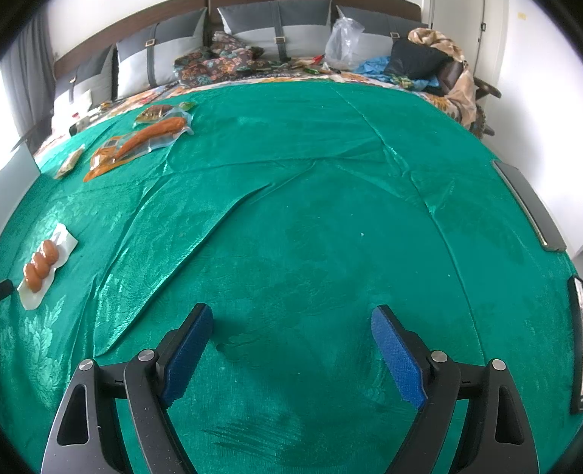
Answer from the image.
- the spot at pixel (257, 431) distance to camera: 0.075 m.
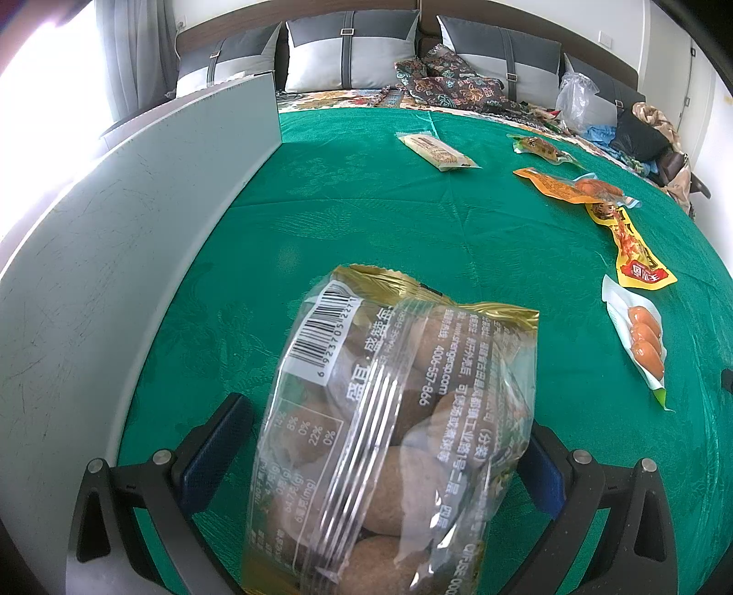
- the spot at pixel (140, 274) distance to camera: 0.112 m.
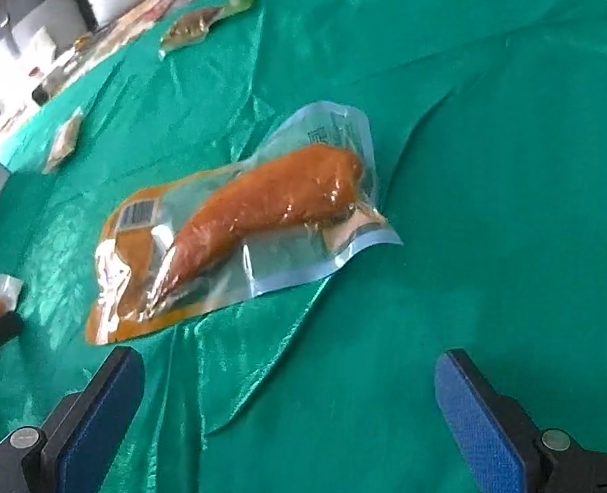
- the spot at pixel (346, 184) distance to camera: 0.150 m.
